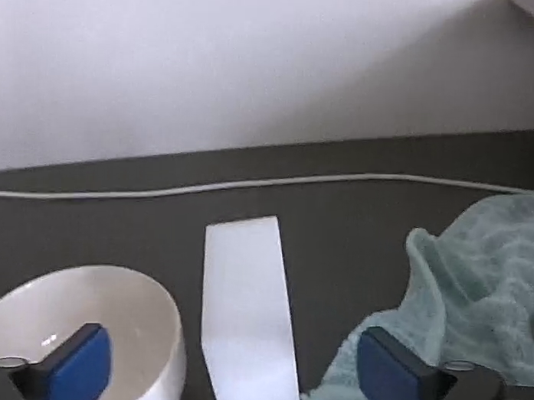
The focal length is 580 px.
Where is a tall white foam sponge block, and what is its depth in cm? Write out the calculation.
Pixel: (248, 326)
Edge pixels: (205, 358), (293, 348)
Size in pixels = sqrt((293 - 205)**2 + (358 - 348)**2) = 89 px
True size ~ 3.2 cm
Distance = focal length * true size / size in pixels = 580 * 3.2 / 89 = 20.9 cm
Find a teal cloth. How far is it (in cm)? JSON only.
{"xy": [525, 292], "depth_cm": 26.0}
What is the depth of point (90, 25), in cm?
47.2
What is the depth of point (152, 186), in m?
0.504
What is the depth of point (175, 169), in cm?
52.1
